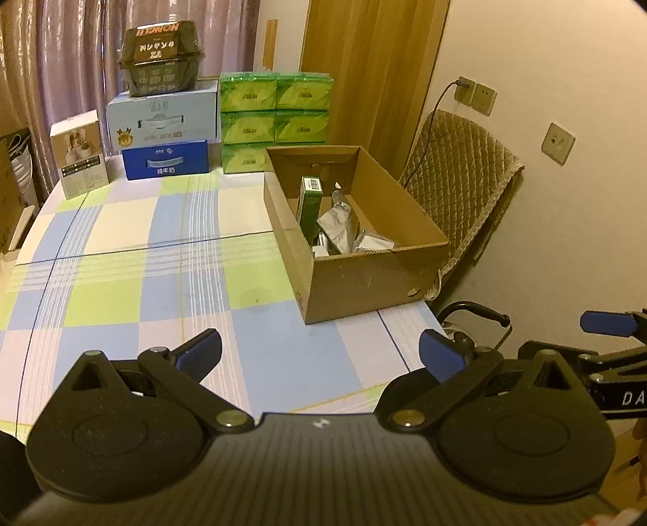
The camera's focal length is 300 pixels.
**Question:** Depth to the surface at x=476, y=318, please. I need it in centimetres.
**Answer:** about 95.0 cm

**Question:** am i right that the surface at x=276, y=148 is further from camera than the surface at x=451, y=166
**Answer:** no

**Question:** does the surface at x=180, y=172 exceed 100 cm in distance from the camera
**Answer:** no

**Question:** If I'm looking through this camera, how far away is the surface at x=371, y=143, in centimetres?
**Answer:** about 104.1 cm

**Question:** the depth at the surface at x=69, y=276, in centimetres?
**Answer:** about 40.7 cm

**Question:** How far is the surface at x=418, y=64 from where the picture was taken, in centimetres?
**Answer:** about 86.5 cm

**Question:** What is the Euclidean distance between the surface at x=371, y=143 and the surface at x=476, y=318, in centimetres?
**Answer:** about 72.7 cm

